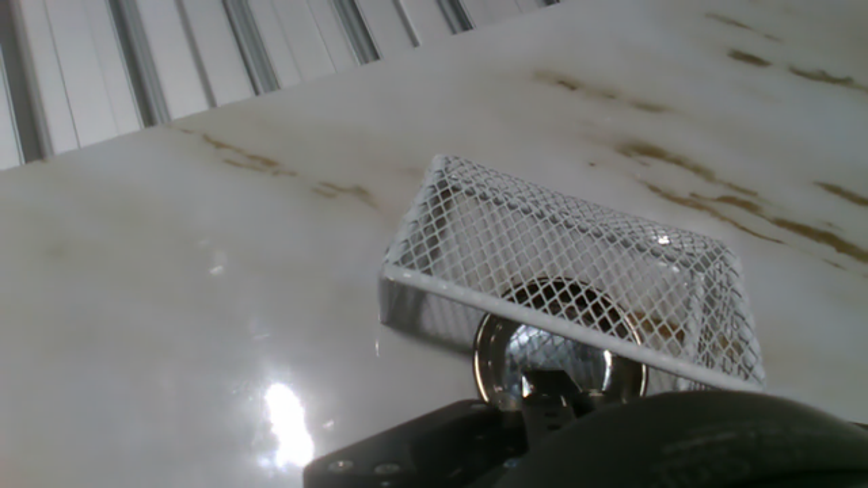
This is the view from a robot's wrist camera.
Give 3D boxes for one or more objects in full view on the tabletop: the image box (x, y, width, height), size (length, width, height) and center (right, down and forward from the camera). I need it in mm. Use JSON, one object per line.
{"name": "white wire mesh basket", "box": [380, 156, 385, 238], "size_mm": [116, 76, 59], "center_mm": [49, 4, 210]}

